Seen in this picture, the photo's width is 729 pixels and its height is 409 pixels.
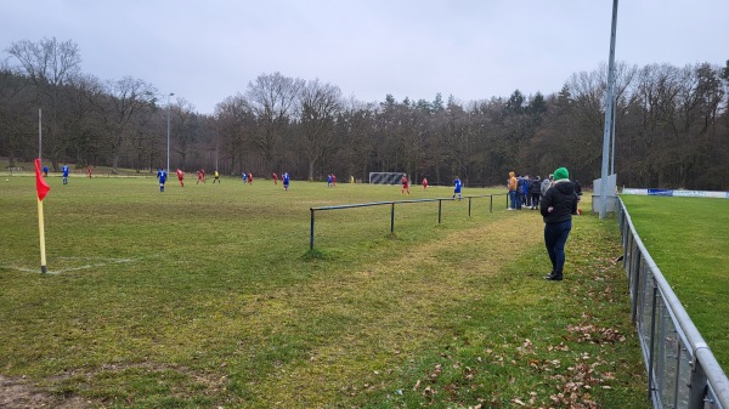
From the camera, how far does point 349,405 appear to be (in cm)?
412

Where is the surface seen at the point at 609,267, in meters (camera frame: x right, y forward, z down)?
(4.99, 10.41, 1.29)

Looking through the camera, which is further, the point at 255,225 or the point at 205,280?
the point at 255,225

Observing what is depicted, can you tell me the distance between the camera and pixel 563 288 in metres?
8.52

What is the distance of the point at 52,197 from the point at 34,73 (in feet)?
194

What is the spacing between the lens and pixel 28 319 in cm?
615

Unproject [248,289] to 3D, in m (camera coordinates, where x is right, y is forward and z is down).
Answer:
(-1.81, 7.99, 1.33)

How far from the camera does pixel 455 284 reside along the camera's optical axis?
28.6ft

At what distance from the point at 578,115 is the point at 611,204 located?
171 feet

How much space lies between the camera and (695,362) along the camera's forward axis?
237cm

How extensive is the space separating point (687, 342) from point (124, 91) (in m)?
87.5

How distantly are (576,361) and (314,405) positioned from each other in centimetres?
277

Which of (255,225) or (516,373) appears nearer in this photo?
(516,373)

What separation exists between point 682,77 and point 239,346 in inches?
2956

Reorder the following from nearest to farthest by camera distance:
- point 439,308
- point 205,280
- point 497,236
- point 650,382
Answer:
point 650,382 → point 439,308 → point 205,280 → point 497,236

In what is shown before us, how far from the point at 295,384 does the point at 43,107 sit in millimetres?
84226

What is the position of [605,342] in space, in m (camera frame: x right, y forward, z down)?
(2.72, 5.76, 1.56)

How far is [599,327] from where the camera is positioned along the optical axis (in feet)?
20.8

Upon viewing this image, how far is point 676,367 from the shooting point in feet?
9.89

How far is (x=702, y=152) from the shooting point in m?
62.7

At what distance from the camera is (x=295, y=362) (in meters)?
5.01

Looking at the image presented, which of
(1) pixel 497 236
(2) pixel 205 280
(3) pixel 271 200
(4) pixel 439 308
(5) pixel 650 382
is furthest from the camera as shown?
(3) pixel 271 200

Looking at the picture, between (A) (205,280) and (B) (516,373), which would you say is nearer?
(B) (516,373)
